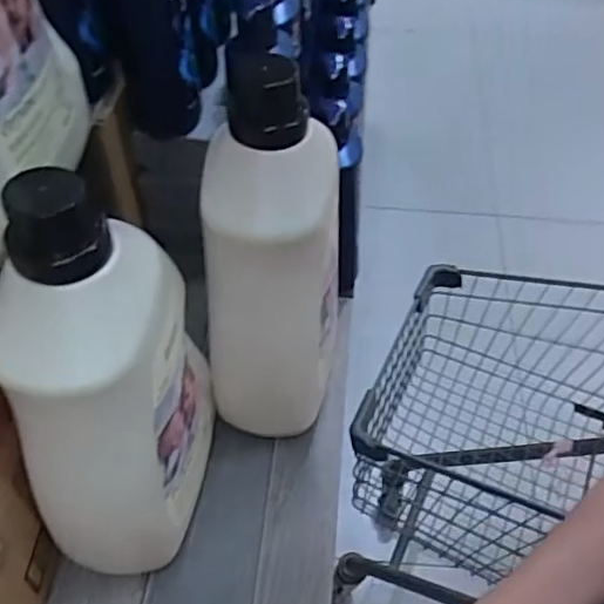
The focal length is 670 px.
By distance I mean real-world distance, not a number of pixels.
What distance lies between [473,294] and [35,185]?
81.3cm

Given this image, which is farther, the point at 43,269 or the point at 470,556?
the point at 470,556

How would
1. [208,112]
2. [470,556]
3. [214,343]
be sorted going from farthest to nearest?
[470,556], [208,112], [214,343]

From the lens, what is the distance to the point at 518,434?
3.870 ft

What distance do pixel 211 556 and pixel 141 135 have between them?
0.43 metres

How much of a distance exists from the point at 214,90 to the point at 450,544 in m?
0.73

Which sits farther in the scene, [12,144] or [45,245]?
[12,144]

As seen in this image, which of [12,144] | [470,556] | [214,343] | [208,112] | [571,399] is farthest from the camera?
[571,399]

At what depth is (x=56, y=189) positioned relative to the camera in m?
0.41

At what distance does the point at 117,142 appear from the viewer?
69.6cm

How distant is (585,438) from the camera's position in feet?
3.86

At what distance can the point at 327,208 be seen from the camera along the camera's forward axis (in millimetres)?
564

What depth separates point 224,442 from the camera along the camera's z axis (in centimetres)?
67.8

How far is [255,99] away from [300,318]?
20.7cm

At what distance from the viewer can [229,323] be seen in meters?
0.63

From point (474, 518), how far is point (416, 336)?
0.32 metres

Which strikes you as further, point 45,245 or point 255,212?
point 255,212

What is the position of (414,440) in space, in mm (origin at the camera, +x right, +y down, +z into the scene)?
(194, 238, 1137)

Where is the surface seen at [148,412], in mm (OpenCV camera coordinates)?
(-108, 78, 480)

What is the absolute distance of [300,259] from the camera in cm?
58.0

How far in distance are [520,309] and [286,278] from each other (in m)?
0.60

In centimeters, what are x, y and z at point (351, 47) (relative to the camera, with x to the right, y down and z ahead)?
(6.0, -30.3, 82.5)

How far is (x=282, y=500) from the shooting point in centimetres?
64.4
